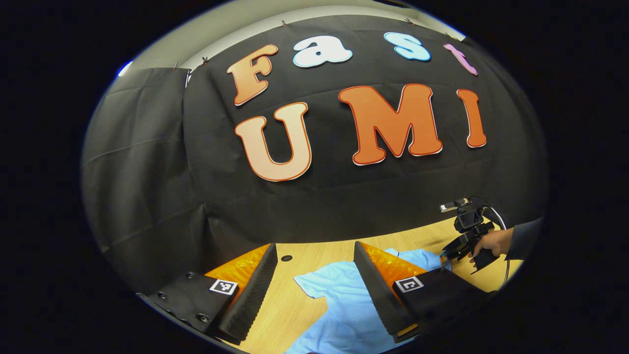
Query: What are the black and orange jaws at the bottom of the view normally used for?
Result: Gripping and picking up objects
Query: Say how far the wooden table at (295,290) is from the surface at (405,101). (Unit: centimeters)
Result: 86.2
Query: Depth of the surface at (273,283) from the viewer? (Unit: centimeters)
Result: 47.3
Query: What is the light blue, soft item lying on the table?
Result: It is a piece of cloth that looks like a garment.
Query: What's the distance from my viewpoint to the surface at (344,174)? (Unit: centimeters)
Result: 57.9
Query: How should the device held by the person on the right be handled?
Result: Hold it steady and mind the cable
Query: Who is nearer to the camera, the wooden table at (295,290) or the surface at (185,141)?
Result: wooden table at (295,290)
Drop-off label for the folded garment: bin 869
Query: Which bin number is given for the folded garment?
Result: The folded garment should go in bin 869.
